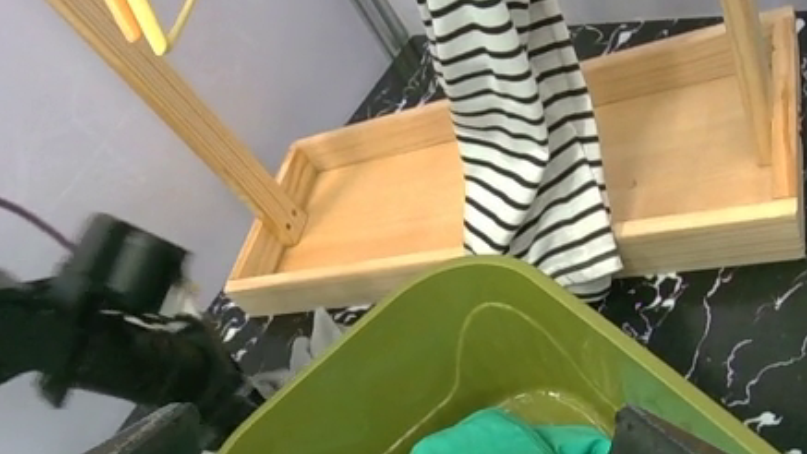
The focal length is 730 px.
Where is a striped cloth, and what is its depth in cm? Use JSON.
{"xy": [503, 54], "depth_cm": 46.6}
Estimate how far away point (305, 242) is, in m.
0.86
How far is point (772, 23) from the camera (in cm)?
61.5
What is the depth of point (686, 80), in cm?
68.3
